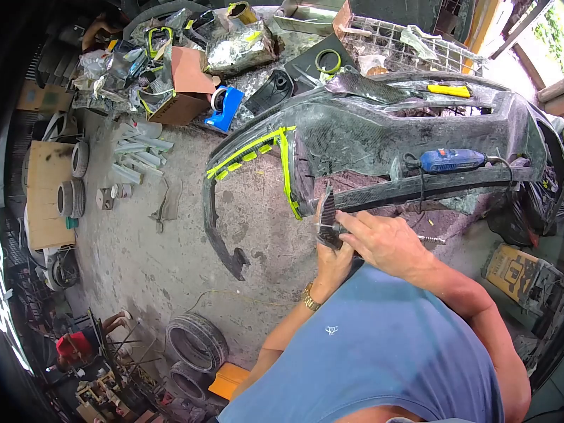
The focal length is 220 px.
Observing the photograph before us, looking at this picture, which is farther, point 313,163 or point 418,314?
point 313,163

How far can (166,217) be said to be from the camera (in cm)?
182.5

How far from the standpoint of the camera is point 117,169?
2195 millimetres

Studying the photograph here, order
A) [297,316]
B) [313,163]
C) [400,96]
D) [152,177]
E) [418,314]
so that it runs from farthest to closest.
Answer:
[152,177], [313,163], [400,96], [297,316], [418,314]

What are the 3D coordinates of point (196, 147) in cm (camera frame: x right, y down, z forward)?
(-75.1, -54.6, 171.6)

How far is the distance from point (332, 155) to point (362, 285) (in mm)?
336

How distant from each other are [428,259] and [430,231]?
4.184 ft

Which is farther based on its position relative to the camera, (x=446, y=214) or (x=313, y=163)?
(x=446, y=214)

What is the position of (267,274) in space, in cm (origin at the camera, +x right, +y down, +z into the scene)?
(-11.8, 48.0, 160.2)

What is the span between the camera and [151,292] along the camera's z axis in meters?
2.140

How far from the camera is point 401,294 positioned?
0.942ft

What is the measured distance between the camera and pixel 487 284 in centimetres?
97.9

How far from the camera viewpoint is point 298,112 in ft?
1.657

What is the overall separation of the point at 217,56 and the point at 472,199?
3.234 feet

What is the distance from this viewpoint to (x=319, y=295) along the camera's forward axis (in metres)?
0.354

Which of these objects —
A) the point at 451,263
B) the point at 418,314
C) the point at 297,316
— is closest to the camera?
the point at 418,314

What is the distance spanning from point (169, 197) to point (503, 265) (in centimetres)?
276.3

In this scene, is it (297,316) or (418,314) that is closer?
(418,314)

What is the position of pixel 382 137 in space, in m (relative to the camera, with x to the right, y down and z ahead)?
(0.222, -0.168, 0.426)

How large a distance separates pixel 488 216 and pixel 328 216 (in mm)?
1597

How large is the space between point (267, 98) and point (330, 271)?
60.2 centimetres

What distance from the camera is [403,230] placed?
26.9 centimetres

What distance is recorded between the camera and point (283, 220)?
1.529 meters
